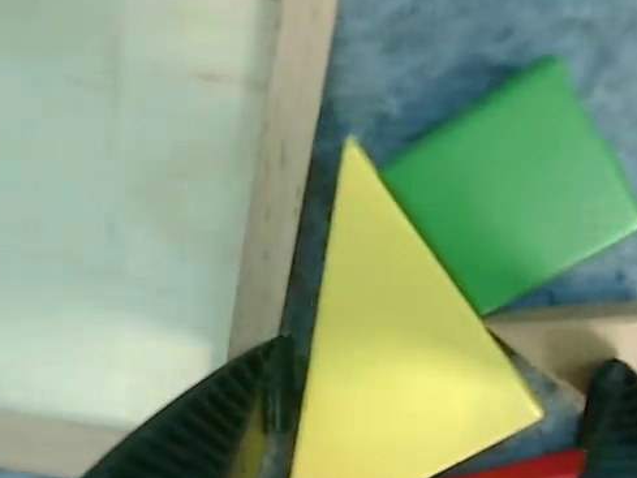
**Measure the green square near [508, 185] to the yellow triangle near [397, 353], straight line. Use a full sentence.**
The green square near [508, 185] and the yellow triangle near [397, 353] are 1.5 inches apart.

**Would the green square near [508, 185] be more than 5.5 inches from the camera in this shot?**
No

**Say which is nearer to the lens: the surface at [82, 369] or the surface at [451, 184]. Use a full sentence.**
Between the surface at [451, 184] and the surface at [82, 369], the nearer to the camera turns out to be the surface at [451, 184].

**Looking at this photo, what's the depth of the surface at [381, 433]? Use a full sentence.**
The distance from the camera to the surface at [381, 433] is 4.7 inches.

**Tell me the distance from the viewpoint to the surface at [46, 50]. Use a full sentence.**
Measured from the camera, the surface at [46, 50] is 4.2 inches away.

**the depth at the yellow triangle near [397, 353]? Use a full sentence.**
The yellow triangle near [397, 353] lies at roughly 4.5 inches from the camera.

